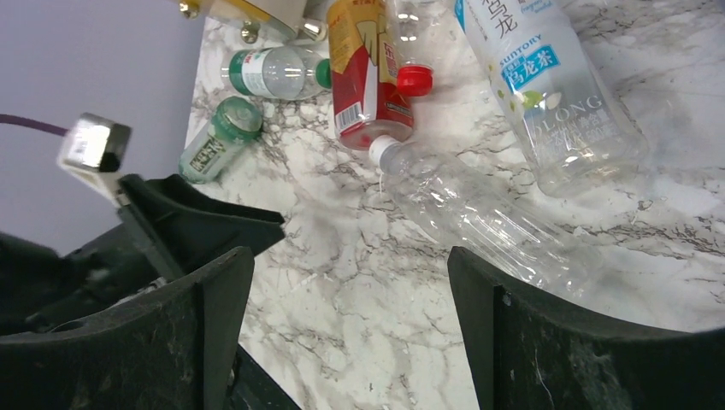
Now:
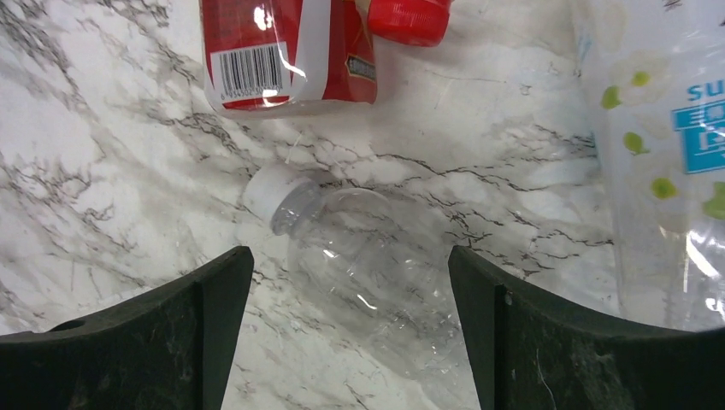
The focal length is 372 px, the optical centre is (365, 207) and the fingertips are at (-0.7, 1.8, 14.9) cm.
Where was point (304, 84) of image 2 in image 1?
[369, 115]
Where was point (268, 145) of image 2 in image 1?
[371, 169]
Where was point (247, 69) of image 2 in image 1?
[347, 116]
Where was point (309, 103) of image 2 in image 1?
[375, 125]
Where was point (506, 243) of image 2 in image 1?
[497, 185]
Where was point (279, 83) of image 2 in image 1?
[359, 116]
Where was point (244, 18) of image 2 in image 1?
[346, 97]
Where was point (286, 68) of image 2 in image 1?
[361, 110]
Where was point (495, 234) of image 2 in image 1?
[490, 181]
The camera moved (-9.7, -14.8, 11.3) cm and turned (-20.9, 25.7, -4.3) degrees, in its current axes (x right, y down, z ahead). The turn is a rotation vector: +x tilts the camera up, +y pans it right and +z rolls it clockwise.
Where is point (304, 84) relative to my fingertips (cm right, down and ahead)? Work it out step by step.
In image 1: (369, 115)
Lens distortion: small
Without the rotation = (369, 115) rotated by (20.9, -25.7, 4.3) degrees = (187, -82)
Disparity in y = -82 − 84 = -166 px
Pixels from centre = -82 − 207 = -289 px
Depth = (focal length × move down − pixels from centre × move ahead) / disparity = (372 × (-14.8) − (-289) × 11.3) / (-166) = (-5505.6 − (-3265.7)) / (-166) = -2239.9 / (-166) = 13.5 cm
Right of the camera = (x − centre x) × depth / focal length = (304 − 365) × 13.5 / 372 = -2.2 cm
Down from the camera = (y − centre y) × depth / focal length = (84 − 207) × 13.5 / 372 = -4.5 cm
From the fingertips = (right, down, depth) − fingertips = (-2.2, -4.5, 13.5) − (-0.7, 1.8, 14.9) = (-1.5, -6.3, -1.4) cm
Between the fingers? no
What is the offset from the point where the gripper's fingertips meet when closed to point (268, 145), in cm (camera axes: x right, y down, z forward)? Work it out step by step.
In image 1: (371, 169)
Lens distortion: small
Without the rotation = (371, 169) rotated by (20.9, -25.7, 4.3) degrees = (191, -2)
Disparity in y = -2 − 145 = -147 px
Pixels from centre = -2 − 207 = -209 px
Depth = (focal length × move down − pixels from centre × move ahead) / disparity = (372 × (-14.8) − (-209) × 11.3) / (-147) = (-5505.6 − (-2361.7)) / (-147) = -3143.9 / (-147) = 21.4 cm
Right of the camera = (x − centre x) × depth / focal length = (268 − 365) × 21.4 / 372 = -5.6 cm
Down from the camera = (y − centre y) × depth / focal length = (145 − 207) × 21.4 / 372 = -3.6 cm
From the fingertips = (right, down, depth) − fingertips = (-5.6, -3.6, 21.4) − (-0.7, 1.8, 14.9) = (-4.9, -5.4, 6.5) cm
Between the fingers? no
